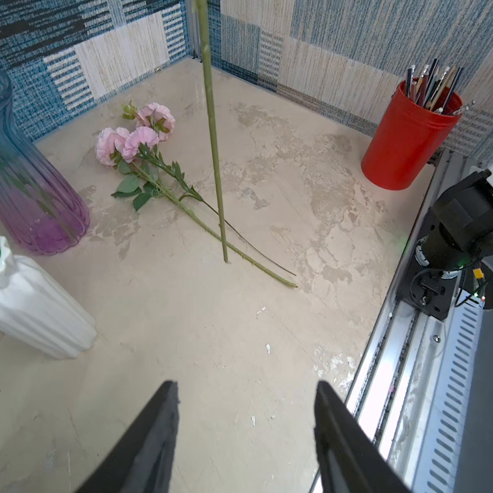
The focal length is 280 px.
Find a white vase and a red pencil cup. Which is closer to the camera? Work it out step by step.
White vase: at (19, 300), depth ≈ 23.8 cm
Red pencil cup: at (413, 130), depth ≈ 45.5 cm
Compare the depths: 23.8 < 45.5
Answer: white vase
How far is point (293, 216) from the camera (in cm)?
49.9
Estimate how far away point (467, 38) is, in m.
0.492
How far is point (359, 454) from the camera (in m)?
0.069
